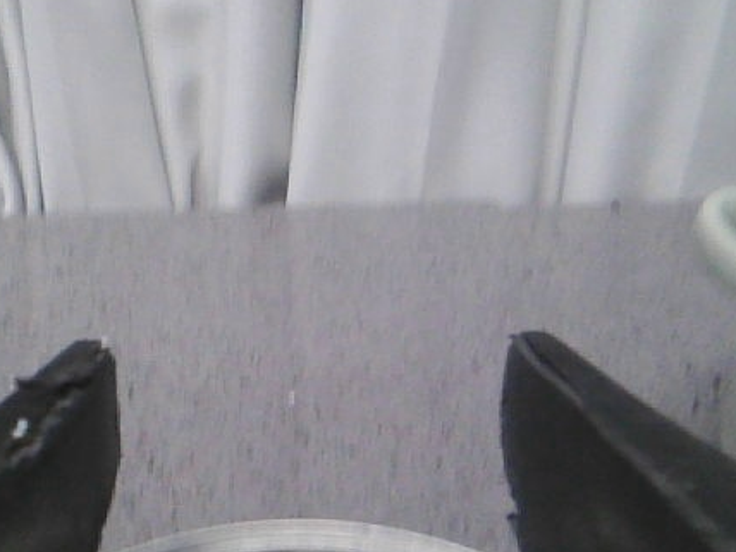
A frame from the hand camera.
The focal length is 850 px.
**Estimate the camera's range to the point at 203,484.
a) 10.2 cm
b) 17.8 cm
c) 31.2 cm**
c)

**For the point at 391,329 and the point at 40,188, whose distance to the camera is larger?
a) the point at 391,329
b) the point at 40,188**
b)

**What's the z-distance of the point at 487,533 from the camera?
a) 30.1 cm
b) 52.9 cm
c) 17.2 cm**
a)

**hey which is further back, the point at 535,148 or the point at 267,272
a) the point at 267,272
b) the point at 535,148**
b)

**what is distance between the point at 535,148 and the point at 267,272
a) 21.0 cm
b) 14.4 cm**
a)

